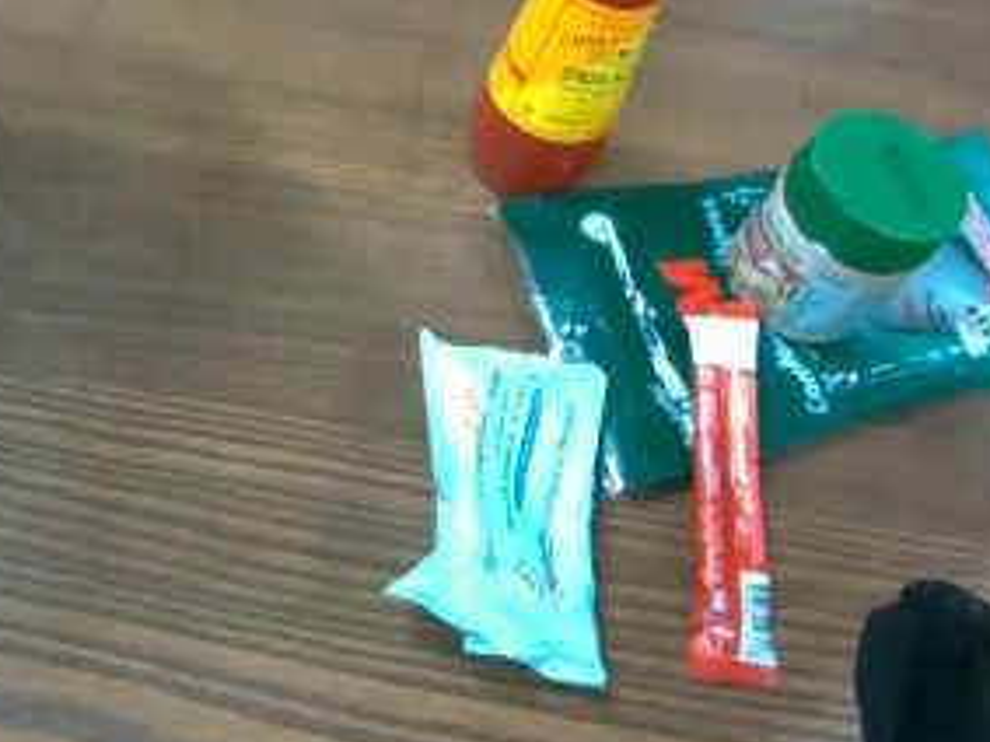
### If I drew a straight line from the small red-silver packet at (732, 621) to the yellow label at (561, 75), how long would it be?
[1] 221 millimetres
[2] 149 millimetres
1

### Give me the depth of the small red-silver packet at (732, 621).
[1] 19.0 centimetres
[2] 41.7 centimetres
2

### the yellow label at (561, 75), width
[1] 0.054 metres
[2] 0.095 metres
1

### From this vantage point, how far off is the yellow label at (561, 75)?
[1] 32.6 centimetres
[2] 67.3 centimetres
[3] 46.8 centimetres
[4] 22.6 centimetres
3

